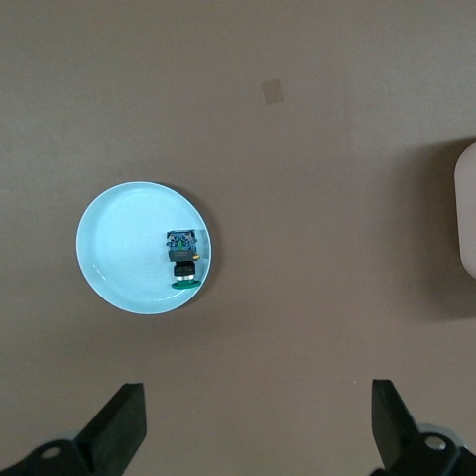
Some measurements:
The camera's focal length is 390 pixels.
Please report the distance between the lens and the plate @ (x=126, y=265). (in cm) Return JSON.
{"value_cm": 54.3}

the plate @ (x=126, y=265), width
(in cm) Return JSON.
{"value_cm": 18.4}

